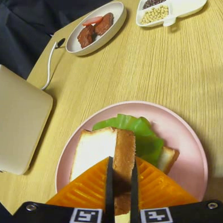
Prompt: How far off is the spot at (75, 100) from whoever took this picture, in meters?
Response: 0.378 meters

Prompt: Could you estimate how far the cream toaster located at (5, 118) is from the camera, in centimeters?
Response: 31.8 centimeters

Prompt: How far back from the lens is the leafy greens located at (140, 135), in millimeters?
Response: 198 millimeters

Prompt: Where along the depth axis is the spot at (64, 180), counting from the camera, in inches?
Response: 9.6 inches

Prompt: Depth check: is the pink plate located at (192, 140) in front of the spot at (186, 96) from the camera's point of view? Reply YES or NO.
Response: YES

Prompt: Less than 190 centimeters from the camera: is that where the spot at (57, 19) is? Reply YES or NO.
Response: YES

